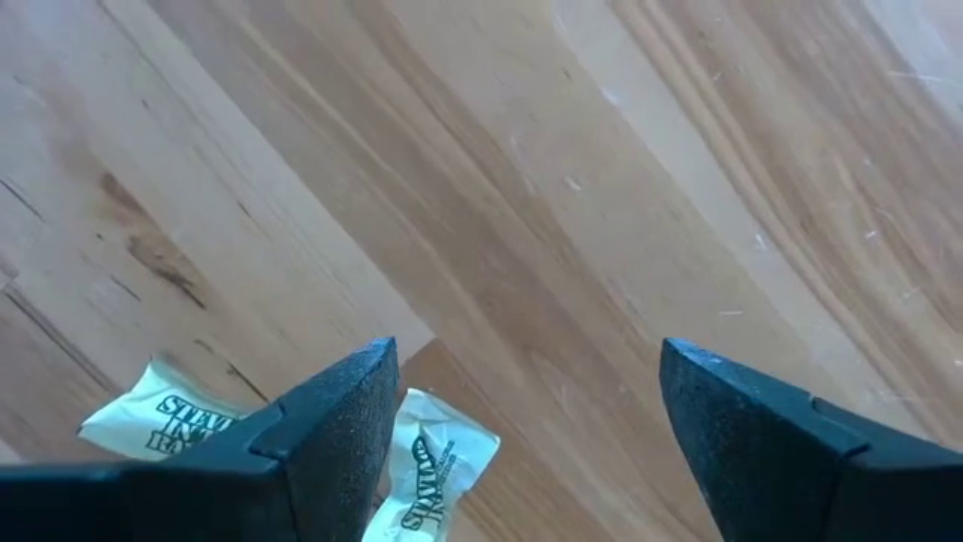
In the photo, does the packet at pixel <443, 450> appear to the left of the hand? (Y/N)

Y

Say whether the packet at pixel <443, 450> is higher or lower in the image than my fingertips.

lower

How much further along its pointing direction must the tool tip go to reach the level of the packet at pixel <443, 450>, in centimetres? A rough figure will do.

~3 cm

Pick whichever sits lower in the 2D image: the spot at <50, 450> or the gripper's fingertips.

the spot at <50, 450>

